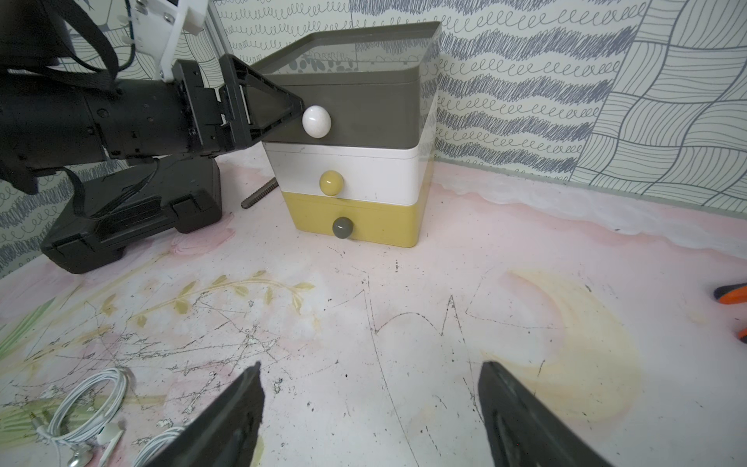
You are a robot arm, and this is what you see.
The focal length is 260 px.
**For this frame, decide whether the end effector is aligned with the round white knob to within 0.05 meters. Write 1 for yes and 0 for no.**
0

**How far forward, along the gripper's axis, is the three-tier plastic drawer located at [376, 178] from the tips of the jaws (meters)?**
0.235 meters.

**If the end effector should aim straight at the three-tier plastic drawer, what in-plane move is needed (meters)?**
Go 0.005 meters right and 0.000 meters up.

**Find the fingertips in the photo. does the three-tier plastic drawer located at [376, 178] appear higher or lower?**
The three-tier plastic drawer located at [376, 178] is higher in the photo.

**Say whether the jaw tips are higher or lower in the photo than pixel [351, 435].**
In the photo, the jaw tips appear higher than pixel [351, 435].

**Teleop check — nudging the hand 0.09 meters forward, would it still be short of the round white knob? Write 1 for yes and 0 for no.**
1

